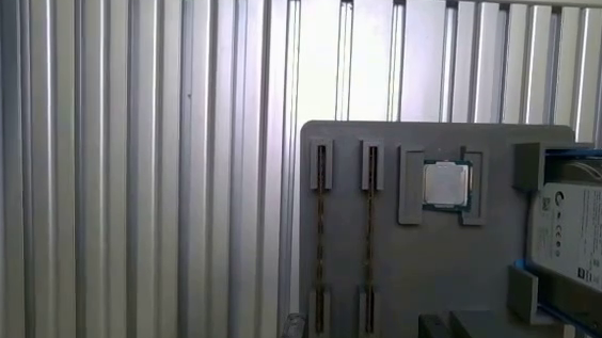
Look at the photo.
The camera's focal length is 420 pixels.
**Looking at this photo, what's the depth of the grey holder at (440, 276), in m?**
0.319 m

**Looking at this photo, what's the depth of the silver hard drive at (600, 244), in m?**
0.232 m

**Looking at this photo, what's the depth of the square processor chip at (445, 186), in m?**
0.306 m

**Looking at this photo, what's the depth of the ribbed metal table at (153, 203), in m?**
0.322 m

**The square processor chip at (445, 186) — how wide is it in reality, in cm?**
3.2 cm

